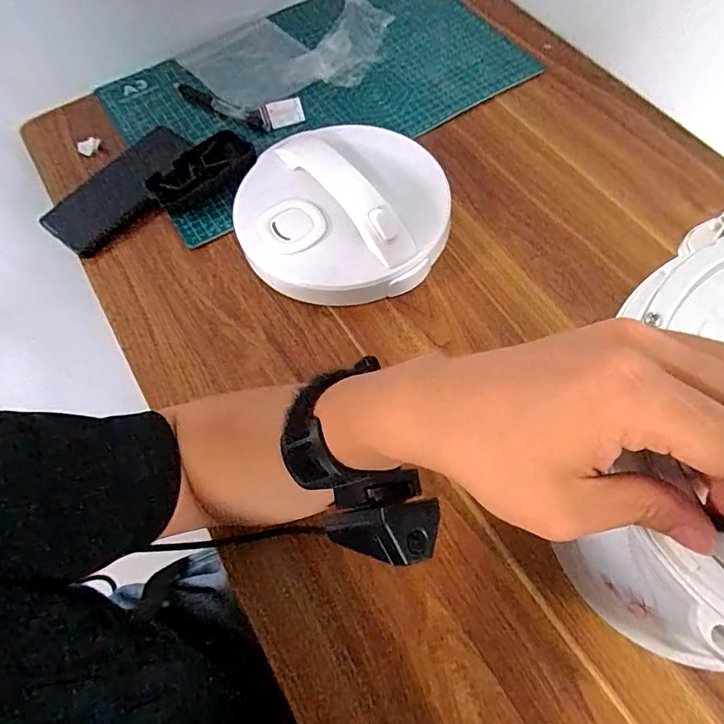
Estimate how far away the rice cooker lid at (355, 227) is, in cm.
46.9
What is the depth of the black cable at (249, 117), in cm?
55.8
